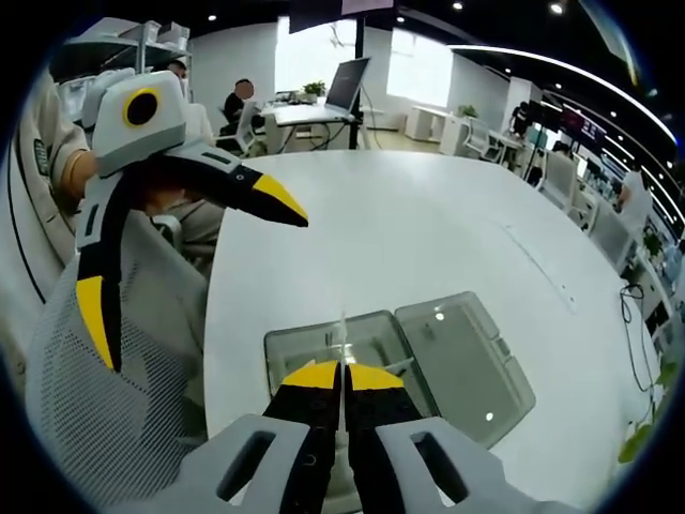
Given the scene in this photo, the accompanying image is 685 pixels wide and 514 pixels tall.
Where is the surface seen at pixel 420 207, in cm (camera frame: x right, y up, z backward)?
(15.7, 11.2, -43.6)

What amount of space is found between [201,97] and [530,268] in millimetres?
5029

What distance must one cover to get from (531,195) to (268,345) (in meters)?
0.990

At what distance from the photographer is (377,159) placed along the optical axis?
64.2 cm

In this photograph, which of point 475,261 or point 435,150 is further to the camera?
point 435,150

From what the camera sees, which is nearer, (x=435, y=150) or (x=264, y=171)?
(x=264, y=171)

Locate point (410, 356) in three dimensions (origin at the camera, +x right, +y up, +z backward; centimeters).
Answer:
(5.7, -8.0, -17.5)

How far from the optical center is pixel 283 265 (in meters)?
0.298

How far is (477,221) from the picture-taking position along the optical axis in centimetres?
42.2

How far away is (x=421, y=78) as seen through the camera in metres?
3.401

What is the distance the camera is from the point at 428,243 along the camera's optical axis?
1.151ft

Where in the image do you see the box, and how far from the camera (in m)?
[294, 347], 0.195 m

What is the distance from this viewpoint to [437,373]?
0.565 feet

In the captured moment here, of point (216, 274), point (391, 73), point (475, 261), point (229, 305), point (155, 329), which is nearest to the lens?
point (155, 329)

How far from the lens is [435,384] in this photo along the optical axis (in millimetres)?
164

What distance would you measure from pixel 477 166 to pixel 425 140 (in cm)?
388.2

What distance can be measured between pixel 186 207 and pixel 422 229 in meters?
0.862

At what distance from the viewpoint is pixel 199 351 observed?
0.693 ft
